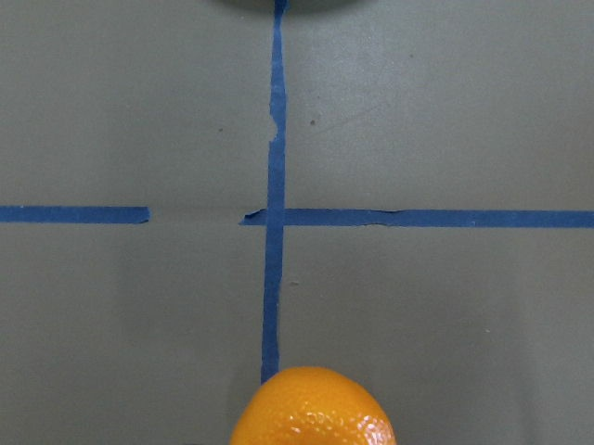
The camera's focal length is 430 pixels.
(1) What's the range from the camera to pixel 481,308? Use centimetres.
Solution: 23.7 cm
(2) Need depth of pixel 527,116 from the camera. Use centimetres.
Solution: 25.5 cm
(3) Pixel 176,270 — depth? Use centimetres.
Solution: 24.4 cm
